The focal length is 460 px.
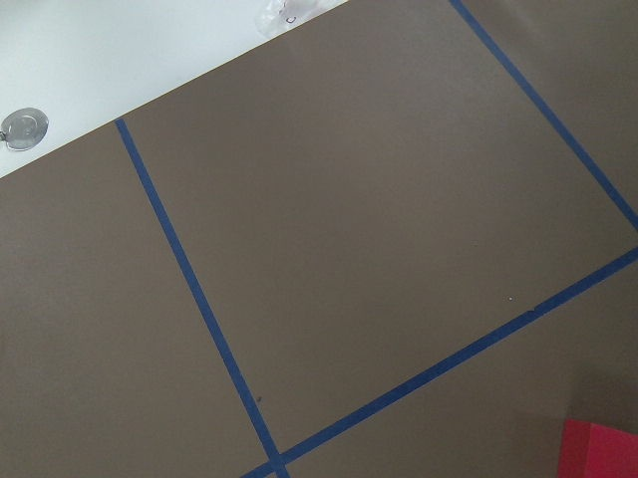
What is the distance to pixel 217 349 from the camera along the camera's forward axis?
0.442m

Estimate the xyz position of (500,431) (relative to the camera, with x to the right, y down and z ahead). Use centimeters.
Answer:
(15.8, 16.6, 40.1)

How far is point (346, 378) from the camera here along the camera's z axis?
1.392 ft

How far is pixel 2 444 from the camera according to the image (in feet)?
1.422

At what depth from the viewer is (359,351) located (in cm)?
43.0

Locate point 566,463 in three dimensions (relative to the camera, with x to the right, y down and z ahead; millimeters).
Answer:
(205, 185, 382)

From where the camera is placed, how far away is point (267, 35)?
0.650 meters

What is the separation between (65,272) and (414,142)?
38.6 cm

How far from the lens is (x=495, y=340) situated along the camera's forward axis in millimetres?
422

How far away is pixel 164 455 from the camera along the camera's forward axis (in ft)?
1.374

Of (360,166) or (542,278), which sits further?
(360,166)

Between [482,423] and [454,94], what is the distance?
0.330 metres

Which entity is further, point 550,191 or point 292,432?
point 550,191

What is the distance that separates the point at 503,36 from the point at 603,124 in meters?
0.143

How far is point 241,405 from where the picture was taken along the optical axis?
0.425m

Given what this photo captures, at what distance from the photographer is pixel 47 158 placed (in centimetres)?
51.8

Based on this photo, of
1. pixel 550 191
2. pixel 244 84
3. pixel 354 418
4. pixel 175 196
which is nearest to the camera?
pixel 354 418

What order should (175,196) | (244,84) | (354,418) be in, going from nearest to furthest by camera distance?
(354,418)
(175,196)
(244,84)

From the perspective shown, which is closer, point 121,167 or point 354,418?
point 354,418

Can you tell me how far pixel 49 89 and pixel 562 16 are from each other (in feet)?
2.198

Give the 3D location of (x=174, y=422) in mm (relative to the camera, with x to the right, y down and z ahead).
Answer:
(-133, 168, 426)

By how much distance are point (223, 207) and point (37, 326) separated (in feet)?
0.723

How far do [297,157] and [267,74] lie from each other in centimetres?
11.1
